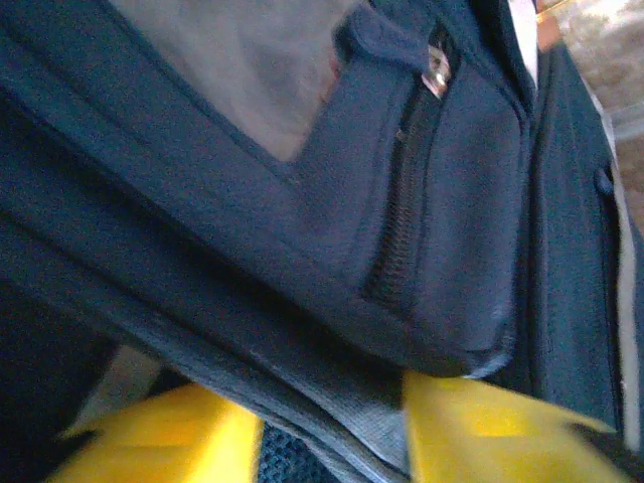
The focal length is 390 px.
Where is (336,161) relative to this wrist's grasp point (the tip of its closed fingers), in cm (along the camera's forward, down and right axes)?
(2.4, -5.9, 0.2)

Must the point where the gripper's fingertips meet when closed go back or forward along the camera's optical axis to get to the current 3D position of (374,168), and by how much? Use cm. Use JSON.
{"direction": "forward", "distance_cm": 3.1}

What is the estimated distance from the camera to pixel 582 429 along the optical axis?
0.06 meters

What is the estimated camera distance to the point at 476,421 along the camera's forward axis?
69mm

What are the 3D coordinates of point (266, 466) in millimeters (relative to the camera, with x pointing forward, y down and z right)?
(89, 52, -14)

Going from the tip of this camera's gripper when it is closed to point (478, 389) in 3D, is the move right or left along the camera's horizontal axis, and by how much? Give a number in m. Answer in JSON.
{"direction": "right", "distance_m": 0.028}

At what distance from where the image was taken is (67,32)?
75 mm

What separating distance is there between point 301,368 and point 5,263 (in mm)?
55

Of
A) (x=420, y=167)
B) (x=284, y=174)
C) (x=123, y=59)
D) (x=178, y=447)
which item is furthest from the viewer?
(x=420, y=167)

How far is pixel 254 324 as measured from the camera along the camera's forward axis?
7.8cm

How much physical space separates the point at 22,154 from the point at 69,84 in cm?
1.7

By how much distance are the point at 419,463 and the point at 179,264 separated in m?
0.06

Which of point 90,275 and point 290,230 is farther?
point 290,230

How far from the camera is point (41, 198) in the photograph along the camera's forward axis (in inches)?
2.56

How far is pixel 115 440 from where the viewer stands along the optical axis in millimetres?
62

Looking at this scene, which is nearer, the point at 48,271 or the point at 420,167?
the point at 48,271

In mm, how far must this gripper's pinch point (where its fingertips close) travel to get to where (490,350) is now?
50

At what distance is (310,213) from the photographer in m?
0.10

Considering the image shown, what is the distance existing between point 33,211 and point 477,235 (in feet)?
0.40

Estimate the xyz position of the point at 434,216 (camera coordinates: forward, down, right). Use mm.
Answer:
(128, -8, 35)

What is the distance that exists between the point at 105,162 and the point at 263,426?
0.212ft

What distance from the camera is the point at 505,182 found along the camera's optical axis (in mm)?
150

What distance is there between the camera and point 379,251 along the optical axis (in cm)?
11.1

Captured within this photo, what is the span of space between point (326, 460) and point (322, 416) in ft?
0.04

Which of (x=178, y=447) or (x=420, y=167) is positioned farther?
(x=420, y=167)

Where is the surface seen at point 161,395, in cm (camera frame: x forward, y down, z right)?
(7.6, 3.0, -3.2)

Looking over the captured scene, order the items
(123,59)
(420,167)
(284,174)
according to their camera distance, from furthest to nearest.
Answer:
(420,167), (284,174), (123,59)
